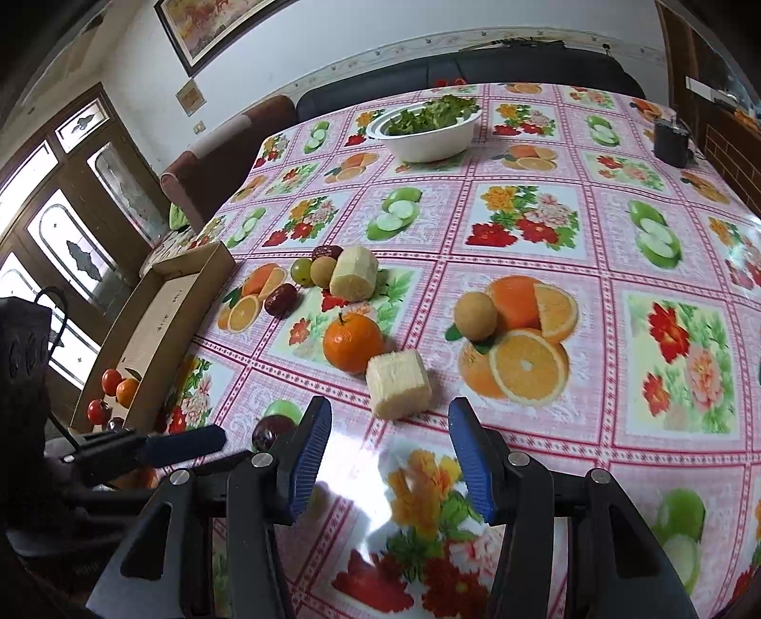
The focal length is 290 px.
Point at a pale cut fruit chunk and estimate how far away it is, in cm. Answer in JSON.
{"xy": [398, 390], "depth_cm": 13.8}
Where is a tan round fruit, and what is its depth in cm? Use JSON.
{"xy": [474, 316], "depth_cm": 15.8}
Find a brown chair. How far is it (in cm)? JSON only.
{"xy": [223, 157], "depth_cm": 114.5}
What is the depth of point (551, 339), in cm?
15.2
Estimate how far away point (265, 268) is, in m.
0.295
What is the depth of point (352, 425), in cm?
16.2
